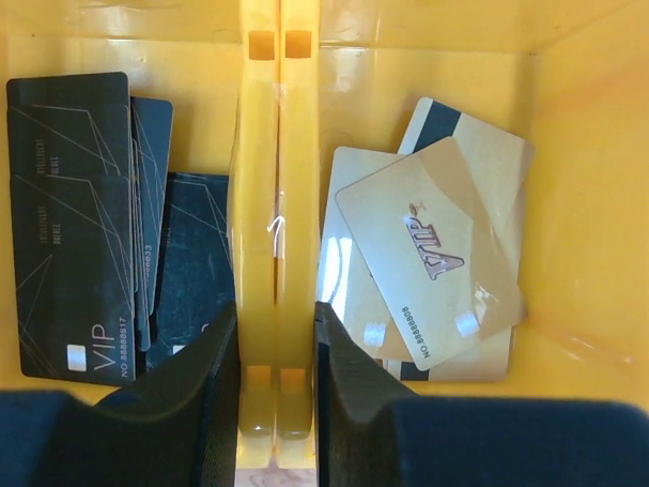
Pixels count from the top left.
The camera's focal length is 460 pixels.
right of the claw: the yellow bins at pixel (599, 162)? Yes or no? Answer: yes
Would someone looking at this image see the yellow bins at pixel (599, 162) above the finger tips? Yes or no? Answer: yes
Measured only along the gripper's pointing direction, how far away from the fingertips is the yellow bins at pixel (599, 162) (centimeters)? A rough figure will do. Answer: 5 cm
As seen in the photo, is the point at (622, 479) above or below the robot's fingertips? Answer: below
